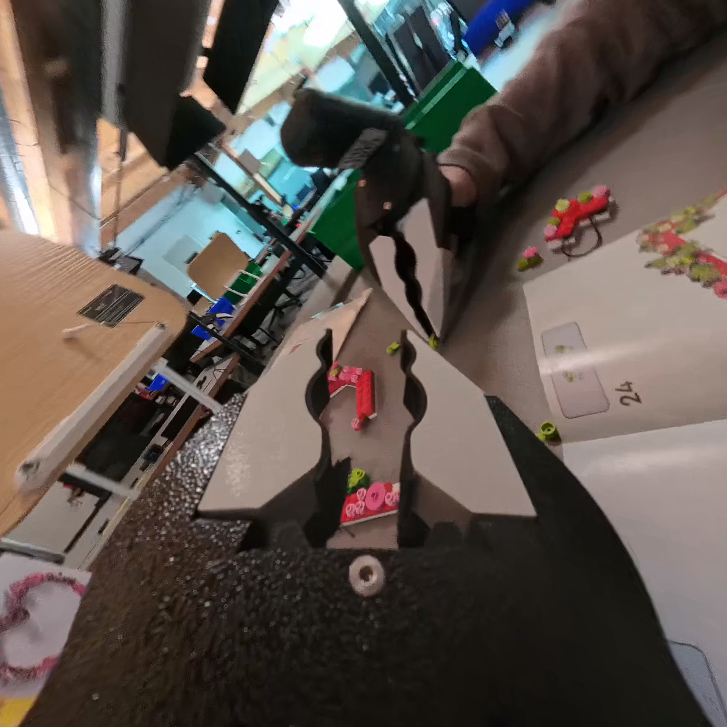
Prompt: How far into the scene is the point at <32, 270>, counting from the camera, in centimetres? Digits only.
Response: 36.6

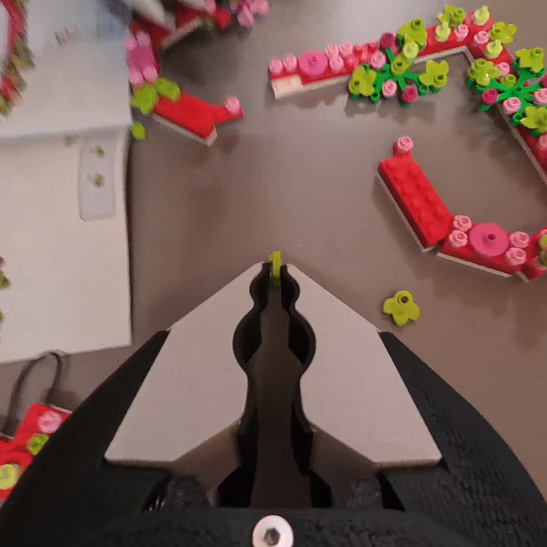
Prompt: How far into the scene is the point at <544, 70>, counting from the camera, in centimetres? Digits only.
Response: 18.5

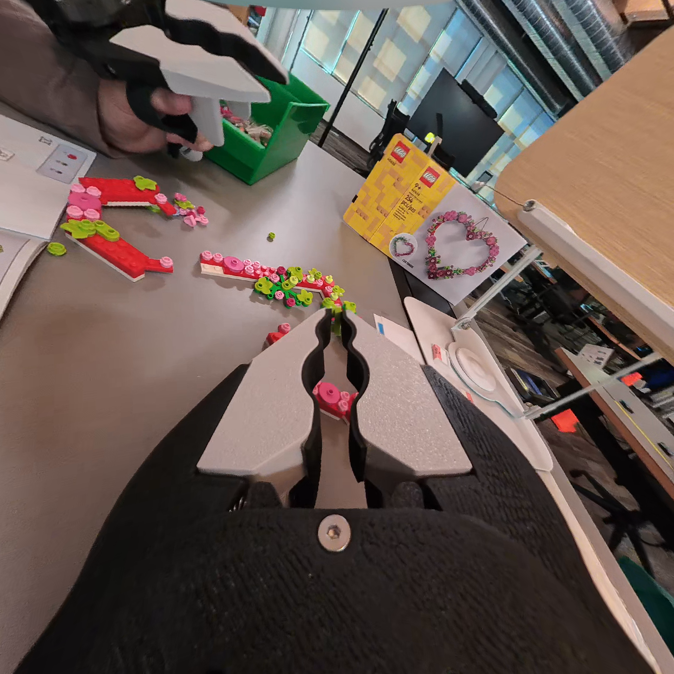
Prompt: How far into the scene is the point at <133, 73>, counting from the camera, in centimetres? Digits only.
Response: 17.4

